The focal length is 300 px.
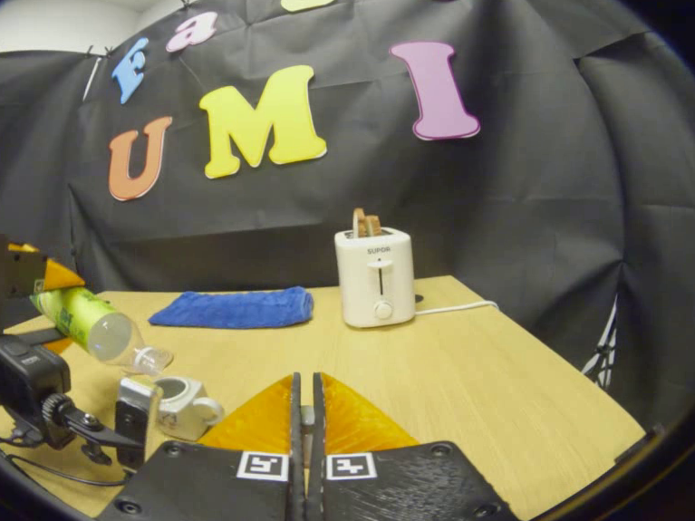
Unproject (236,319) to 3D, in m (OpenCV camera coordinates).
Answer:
(-0.215, 0.133, 0.525)

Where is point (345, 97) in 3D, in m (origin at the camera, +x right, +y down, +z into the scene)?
(0.008, -0.452, 0.606)

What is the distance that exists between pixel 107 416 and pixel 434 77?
90.4 cm

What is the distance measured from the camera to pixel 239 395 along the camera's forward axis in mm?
294

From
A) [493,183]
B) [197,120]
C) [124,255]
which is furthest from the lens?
[124,255]

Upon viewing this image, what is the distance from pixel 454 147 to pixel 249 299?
0.601m

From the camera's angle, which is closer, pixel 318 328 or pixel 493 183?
pixel 318 328

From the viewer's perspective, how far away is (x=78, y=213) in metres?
0.770

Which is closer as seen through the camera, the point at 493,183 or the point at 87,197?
the point at 493,183

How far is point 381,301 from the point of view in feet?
1.509

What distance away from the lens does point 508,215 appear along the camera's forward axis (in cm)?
59.5

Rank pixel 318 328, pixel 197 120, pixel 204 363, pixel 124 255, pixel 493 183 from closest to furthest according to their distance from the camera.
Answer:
pixel 204 363
pixel 318 328
pixel 493 183
pixel 197 120
pixel 124 255

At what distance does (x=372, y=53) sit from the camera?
0.565 m

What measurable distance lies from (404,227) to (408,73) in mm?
428

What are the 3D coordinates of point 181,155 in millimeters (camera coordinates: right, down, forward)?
(-490, -359, 709)

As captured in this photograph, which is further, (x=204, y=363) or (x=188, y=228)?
(x=188, y=228)

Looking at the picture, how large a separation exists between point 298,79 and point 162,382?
31.32 inches

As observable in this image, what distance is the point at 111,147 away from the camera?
29.14 inches

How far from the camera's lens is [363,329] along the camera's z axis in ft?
1.565

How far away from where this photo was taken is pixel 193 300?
0.615 meters

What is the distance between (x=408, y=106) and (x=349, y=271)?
1.482 feet

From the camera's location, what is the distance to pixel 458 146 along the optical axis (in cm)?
57.4

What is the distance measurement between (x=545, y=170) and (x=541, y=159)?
0.100 ft
